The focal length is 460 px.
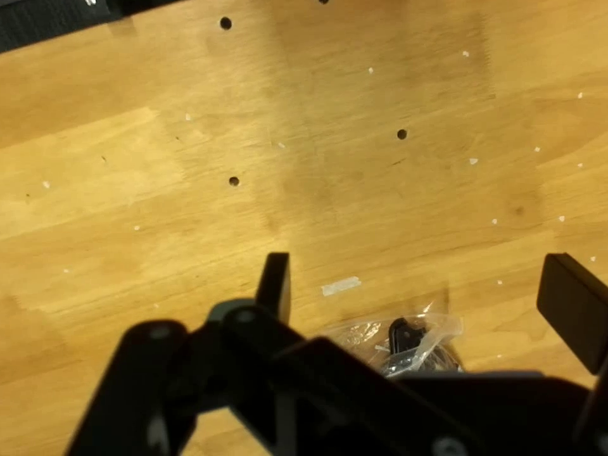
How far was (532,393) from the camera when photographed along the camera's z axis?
0.09 m

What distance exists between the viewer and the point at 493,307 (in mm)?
508

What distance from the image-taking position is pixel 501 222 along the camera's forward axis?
1.521 ft

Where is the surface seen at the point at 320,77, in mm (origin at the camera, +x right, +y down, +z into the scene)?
(15, -130, 401)

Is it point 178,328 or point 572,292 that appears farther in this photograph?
point 572,292

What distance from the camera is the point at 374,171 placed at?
0.44 meters

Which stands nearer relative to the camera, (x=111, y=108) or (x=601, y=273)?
(x=111, y=108)

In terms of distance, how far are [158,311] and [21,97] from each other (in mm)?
232

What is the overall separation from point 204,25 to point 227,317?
0.33 metres

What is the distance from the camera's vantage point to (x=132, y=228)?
1.497 feet

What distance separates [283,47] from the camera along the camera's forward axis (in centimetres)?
39.0

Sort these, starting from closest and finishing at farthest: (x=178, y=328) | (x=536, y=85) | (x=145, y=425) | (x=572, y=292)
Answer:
1. (x=145, y=425)
2. (x=178, y=328)
3. (x=572, y=292)
4. (x=536, y=85)

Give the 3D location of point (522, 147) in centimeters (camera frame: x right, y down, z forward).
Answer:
(20.9, -7.7, 43.1)

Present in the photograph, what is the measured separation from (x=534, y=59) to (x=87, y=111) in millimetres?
390

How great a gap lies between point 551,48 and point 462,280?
0.24 meters

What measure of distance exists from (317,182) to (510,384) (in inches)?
14.06

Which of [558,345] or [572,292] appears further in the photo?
[558,345]

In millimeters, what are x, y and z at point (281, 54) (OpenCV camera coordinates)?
(-18, -146, 392)

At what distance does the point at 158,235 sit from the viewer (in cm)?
46.0

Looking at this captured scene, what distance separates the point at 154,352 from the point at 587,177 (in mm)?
473

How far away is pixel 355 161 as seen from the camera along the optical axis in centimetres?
43.3

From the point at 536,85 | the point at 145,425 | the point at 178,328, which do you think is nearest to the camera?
the point at 145,425

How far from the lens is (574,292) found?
0.443 ft
